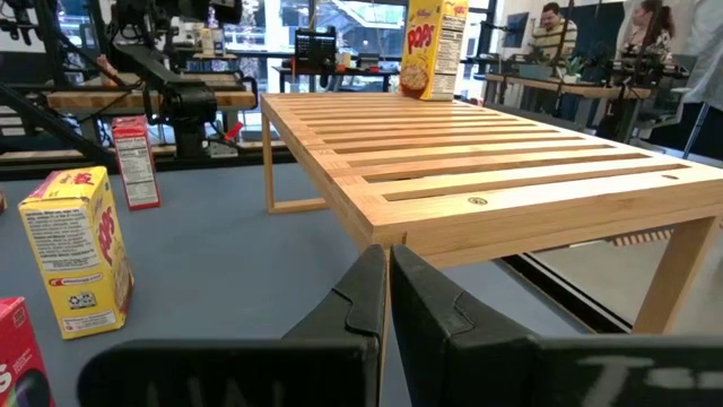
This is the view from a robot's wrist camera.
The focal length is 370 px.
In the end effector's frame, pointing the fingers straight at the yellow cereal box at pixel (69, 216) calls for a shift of 218mm to the left and 46mm down.
